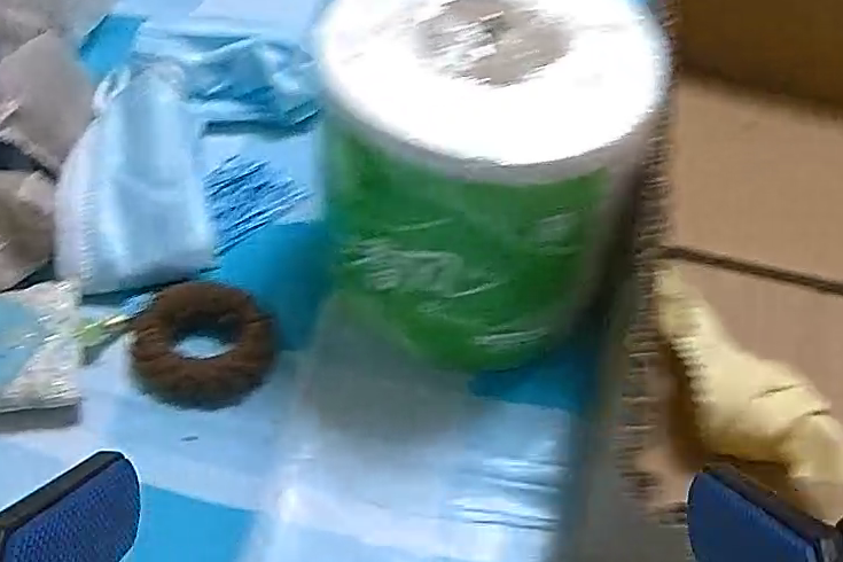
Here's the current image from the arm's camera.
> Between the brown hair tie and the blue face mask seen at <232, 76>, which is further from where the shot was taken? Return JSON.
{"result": "blue face mask"}
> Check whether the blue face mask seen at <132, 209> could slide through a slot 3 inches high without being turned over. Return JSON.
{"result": true}
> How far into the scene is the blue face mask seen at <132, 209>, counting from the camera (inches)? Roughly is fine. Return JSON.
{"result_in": 11}
